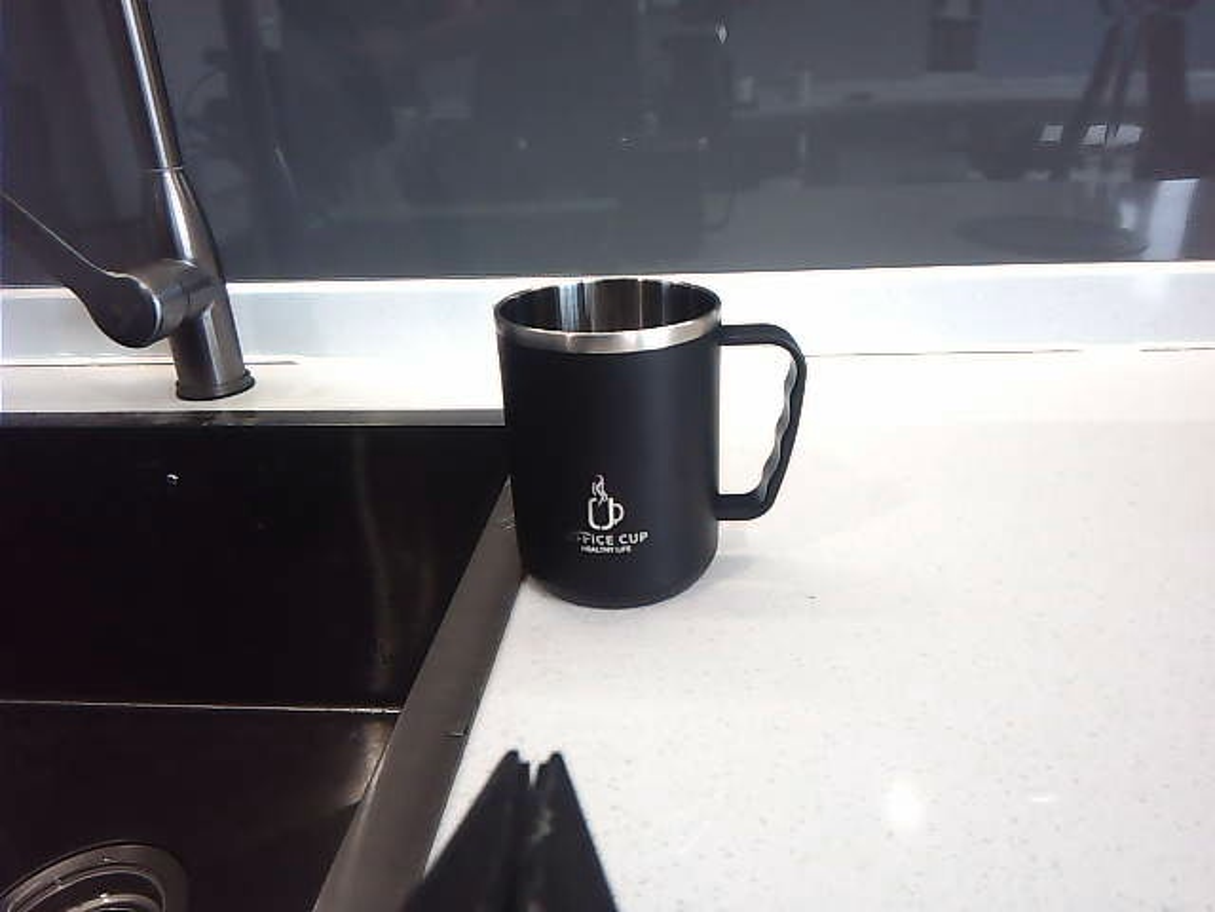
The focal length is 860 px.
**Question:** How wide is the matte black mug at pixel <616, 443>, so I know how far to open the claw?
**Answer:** 11.1 centimetres

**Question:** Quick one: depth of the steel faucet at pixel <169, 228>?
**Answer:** 53.3 centimetres

